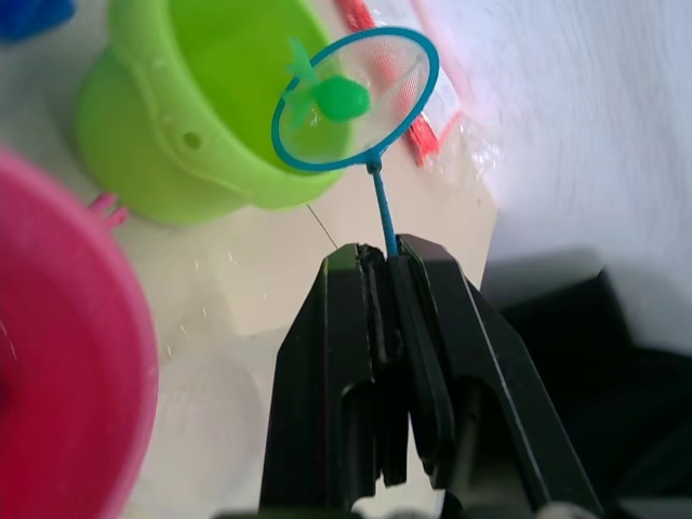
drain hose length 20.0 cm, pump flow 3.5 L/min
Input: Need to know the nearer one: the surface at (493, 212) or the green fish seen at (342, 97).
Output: the green fish seen at (342, 97)
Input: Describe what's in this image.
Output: A black gripper holds a small net with a green fish-shaped toy in it, near a green bucket and a large pink tub.
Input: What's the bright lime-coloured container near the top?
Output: a plastic bucket
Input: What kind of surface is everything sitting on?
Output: It's a pale, light-coloured surface that looks wet or shiny in places.
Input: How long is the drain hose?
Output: The drain hose is 20.0 cm long.
